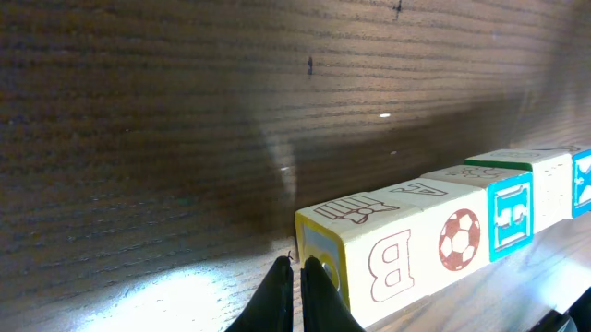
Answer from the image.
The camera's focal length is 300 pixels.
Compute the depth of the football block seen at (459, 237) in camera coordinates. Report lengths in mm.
102
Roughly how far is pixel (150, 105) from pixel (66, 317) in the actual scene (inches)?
2.3
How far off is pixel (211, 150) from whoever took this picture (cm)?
8.0
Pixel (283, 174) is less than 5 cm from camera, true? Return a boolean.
False
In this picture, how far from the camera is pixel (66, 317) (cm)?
7.4
